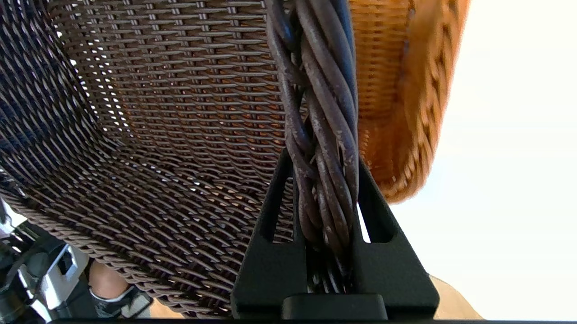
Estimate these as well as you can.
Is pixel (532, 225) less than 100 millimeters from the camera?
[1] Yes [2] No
[2] No
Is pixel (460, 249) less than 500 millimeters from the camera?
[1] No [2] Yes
[2] Yes
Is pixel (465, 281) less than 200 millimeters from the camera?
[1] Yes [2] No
[2] No
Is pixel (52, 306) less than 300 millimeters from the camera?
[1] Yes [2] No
[2] No
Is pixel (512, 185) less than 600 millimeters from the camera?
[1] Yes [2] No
[1] Yes
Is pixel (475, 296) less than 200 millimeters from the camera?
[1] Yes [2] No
[2] No
